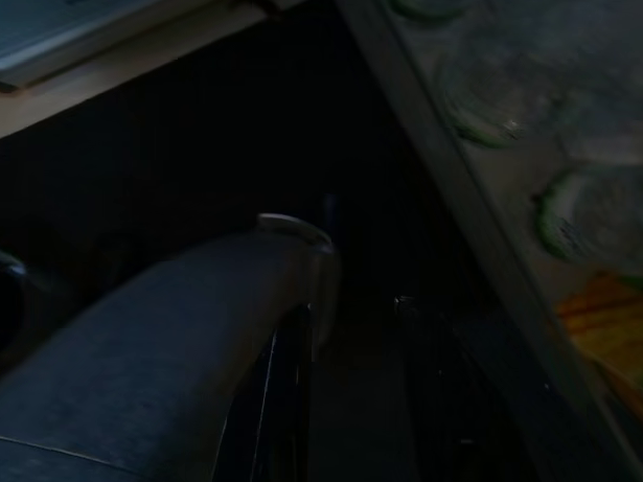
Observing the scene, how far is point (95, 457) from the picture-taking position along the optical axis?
0.085m

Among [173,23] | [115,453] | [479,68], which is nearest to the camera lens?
[115,453]

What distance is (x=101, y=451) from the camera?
86mm

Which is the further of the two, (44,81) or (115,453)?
(44,81)

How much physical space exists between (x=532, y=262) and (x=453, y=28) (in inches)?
5.59

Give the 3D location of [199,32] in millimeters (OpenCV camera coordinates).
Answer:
(-175, -298, 600)

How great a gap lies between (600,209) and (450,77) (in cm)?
9.7

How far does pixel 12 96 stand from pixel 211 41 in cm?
30.7

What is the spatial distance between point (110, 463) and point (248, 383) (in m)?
0.036

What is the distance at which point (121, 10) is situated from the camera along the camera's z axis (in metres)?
0.512

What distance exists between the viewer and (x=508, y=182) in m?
0.243

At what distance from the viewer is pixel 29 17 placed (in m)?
0.477

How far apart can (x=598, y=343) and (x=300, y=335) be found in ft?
0.792

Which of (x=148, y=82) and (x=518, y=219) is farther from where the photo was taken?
(x=148, y=82)

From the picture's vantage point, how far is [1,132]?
2.054 feet

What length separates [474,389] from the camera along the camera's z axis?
75 millimetres

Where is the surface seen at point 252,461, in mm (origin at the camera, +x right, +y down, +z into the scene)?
(-10, 33, 63)

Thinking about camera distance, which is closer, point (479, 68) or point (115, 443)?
point (115, 443)

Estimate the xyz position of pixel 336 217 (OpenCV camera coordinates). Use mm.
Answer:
(21, -35, 631)

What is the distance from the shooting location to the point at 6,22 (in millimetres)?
473

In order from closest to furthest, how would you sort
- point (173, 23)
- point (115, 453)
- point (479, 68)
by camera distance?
point (115, 453)
point (479, 68)
point (173, 23)

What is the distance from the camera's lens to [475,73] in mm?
197

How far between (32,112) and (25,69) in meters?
0.086
